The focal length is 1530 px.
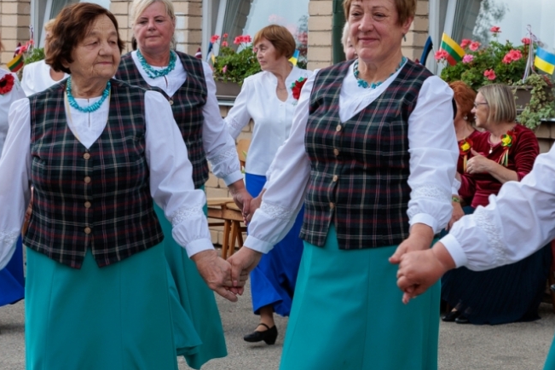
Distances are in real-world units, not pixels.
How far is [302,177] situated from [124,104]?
2.08 ft

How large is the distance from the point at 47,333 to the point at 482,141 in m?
5.57

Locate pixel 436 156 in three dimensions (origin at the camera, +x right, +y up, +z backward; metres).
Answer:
(0.49, 0.09, -4.67)

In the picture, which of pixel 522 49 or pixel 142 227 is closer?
pixel 142 227

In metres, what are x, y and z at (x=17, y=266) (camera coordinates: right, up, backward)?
(-1.65, -0.52, -9.74)

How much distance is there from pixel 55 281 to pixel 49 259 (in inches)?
3.3

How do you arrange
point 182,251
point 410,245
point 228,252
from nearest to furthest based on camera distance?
1. point 410,245
2. point 182,251
3. point 228,252

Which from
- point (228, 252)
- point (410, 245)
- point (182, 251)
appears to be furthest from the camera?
point (228, 252)

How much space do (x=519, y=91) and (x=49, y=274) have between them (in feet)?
21.3

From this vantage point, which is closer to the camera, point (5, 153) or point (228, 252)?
point (5, 153)

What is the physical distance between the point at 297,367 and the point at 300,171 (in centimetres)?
71

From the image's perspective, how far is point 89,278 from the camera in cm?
495

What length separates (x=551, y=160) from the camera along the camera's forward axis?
4.29m

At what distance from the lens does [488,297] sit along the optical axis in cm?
964

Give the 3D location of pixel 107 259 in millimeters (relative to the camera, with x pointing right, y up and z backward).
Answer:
(-549, -242, -4952)

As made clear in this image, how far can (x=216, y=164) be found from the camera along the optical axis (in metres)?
7.22

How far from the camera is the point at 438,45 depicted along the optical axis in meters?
11.9

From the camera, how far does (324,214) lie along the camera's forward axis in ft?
15.7

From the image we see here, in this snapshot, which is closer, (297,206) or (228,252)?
(297,206)

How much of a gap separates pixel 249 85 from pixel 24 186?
453cm

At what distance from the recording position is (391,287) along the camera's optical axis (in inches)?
185

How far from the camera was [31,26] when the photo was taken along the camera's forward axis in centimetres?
1554

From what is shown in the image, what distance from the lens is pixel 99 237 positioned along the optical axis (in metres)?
4.96
